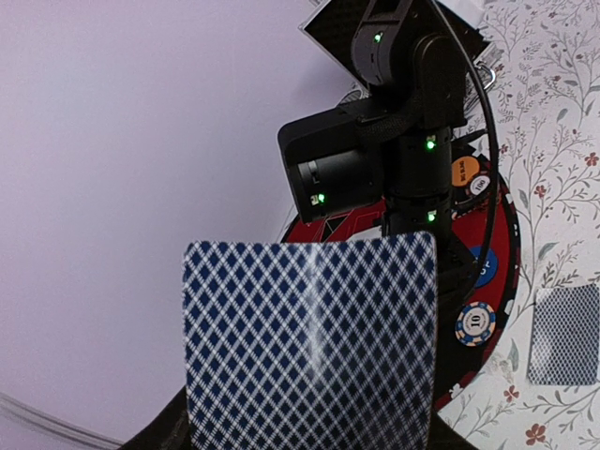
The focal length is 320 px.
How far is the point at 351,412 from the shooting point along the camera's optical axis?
2.38 inches

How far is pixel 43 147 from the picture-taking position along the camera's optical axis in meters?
0.446

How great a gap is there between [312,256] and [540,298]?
28.5 cm

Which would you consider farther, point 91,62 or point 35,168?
point 91,62

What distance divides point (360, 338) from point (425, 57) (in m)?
0.156

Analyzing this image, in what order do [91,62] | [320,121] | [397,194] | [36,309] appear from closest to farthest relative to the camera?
[320,121], [397,194], [36,309], [91,62]

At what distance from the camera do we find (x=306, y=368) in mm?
64

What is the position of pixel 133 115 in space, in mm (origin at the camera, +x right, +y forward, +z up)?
(-313, 536, 201)

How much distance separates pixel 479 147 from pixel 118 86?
631 mm

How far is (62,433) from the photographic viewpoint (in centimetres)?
40.4

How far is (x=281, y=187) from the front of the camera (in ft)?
2.311

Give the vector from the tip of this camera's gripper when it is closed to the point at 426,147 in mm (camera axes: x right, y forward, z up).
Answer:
(86, 106, 101)

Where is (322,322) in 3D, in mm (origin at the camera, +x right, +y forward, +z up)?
(5, 65, -21)

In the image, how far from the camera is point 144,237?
0.547 metres

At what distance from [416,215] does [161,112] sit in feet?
1.744

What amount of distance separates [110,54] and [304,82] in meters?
0.458

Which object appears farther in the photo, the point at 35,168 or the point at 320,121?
the point at 35,168

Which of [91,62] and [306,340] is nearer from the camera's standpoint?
[306,340]

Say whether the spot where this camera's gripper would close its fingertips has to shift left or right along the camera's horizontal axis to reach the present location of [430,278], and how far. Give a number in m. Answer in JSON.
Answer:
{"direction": "right", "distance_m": 0.029}

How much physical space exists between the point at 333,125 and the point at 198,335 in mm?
158

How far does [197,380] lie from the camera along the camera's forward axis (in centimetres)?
6.4

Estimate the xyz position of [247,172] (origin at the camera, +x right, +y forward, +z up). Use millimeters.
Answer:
(-105, 660, 102)

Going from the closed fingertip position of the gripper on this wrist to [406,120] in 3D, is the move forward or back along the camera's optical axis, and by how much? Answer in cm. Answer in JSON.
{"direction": "forward", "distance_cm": 9.1}

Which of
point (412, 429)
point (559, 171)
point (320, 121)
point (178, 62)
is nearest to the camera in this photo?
point (412, 429)

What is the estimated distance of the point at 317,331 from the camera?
0.213ft

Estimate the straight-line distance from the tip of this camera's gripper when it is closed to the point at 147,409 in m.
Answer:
0.622

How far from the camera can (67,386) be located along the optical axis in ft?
1.449
